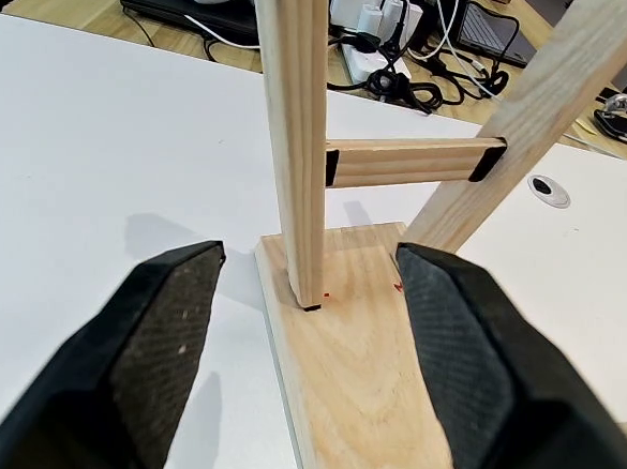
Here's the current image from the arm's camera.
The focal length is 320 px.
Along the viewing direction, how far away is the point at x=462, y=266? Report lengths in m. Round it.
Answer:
about 0.07 m
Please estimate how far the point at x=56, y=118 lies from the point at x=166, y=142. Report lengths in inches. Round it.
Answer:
about 4 in
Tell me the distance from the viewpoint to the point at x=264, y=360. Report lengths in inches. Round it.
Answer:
about 9 in
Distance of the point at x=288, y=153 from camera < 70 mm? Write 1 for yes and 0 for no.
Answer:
0
